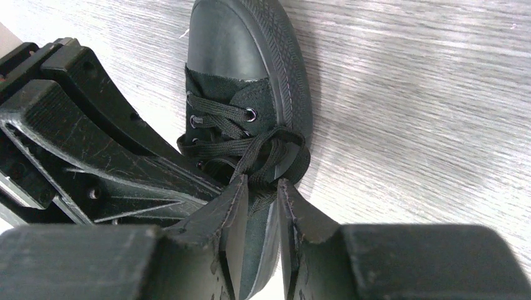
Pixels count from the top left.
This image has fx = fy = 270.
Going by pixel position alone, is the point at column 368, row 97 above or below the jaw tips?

above

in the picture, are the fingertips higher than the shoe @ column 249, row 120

no

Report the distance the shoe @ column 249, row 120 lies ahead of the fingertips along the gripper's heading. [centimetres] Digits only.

3.6

